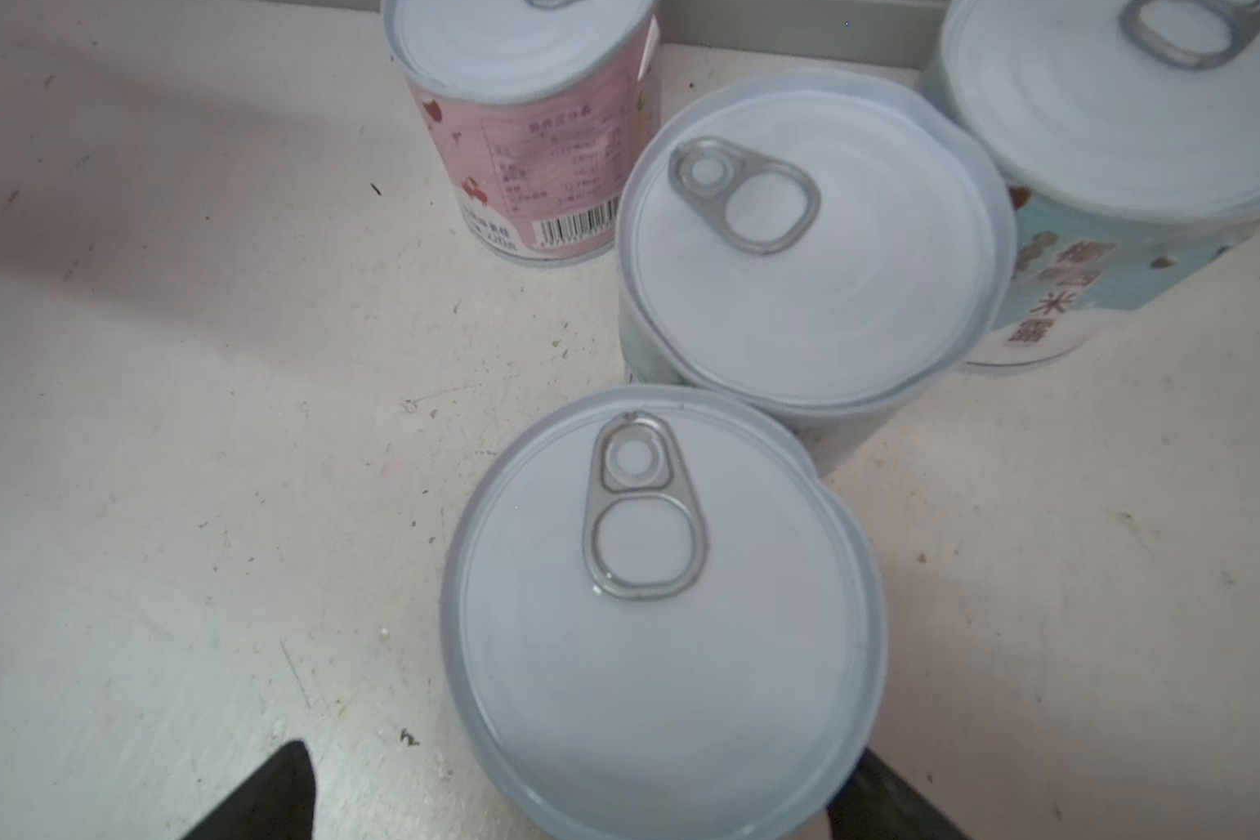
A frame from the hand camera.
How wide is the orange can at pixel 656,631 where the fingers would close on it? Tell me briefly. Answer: Just about 74 millimeters.
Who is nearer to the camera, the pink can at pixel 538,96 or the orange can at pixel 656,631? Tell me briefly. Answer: Should be the orange can.
